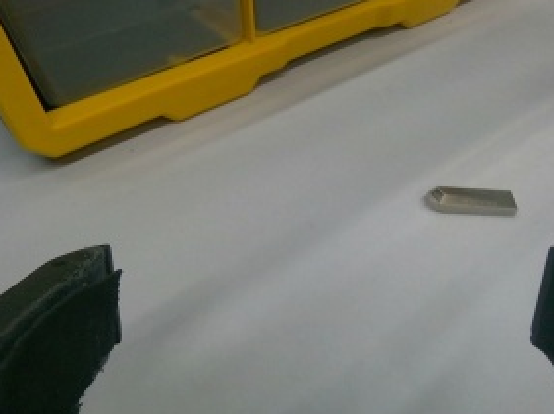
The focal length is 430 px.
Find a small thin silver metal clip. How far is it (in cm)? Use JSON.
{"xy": [446, 199], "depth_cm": 19.5}
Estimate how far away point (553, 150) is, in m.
0.225
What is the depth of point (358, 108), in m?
0.251
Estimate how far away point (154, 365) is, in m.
0.150
